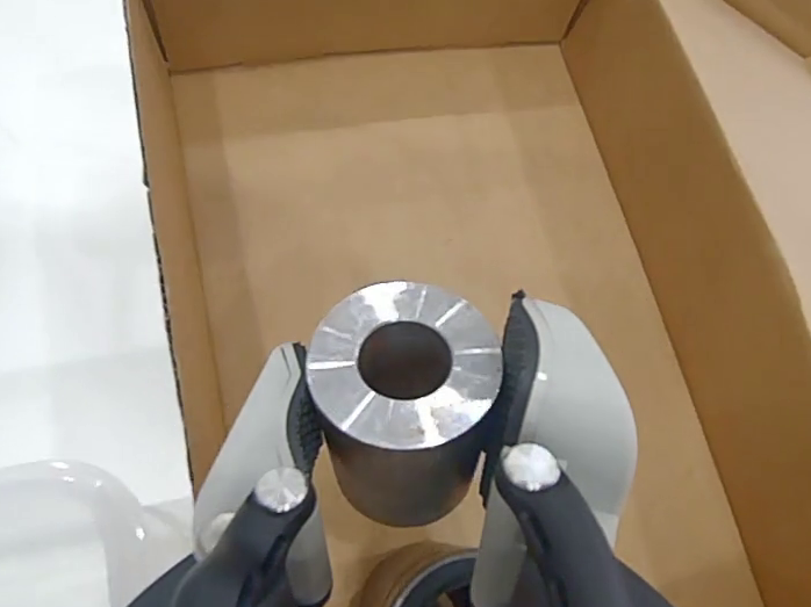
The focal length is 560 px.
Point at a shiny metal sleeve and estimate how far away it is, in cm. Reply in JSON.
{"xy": [395, 332], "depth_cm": 11.8}
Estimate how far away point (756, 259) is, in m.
0.208
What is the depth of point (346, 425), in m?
0.104
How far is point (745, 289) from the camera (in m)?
0.215
